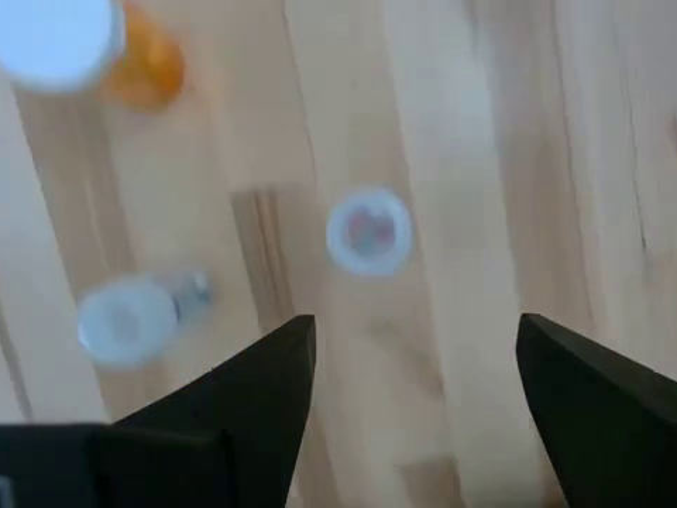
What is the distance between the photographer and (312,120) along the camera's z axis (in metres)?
0.222

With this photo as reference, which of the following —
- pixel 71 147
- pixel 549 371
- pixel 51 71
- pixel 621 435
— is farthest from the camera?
pixel 71 147

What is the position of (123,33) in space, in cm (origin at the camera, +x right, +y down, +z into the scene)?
(-7.5, -7.8, 16.7)

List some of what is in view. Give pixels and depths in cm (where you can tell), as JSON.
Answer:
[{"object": "orange bottle", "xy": [75, 41], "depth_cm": 15.9}, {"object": "clear bottle", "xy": [370, 230]}]

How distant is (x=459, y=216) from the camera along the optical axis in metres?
0.223

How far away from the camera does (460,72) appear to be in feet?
0.701

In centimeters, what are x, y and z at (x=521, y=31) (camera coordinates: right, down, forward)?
(8.6, -10.5, 20.9)

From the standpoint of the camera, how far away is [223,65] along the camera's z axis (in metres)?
0.222

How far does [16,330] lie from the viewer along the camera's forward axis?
24.9 centimetres

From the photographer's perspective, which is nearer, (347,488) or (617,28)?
(617,28)

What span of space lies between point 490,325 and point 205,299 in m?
0.146

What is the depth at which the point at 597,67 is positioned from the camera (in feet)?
0.683

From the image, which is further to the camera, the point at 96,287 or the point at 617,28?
the point at 96,287

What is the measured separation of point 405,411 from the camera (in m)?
0.240

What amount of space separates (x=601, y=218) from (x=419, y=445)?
151 millimetres

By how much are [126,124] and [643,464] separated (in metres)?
0.241

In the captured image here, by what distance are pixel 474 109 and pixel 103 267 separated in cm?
20.0

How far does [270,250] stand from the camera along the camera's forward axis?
233mm
